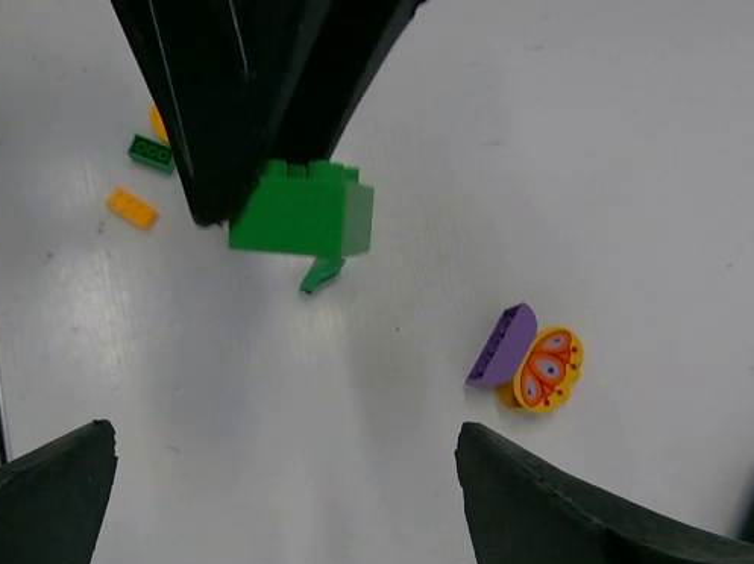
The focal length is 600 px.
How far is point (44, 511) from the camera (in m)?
0.111
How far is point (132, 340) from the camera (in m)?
0.418
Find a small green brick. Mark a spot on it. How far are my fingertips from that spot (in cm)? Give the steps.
Where the fingertips would meet: pixel (283, 435), depth ≈ 14.9 cm
Small green brick: pixel (304, 211), depth ≈ 15.1 cm
Forward = object depth - fingertip depth = 15.1 - 14.9 = 0.2 cm
Right of the fingertips ≈ 0.5 cm
Down from the fingertips ≈ -5.6 cm
Straight-line distance = √(forward² + right² + down²) = √(0.2² + 0.5² + (-5.6)²) = 5.6 cm
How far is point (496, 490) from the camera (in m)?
0.117
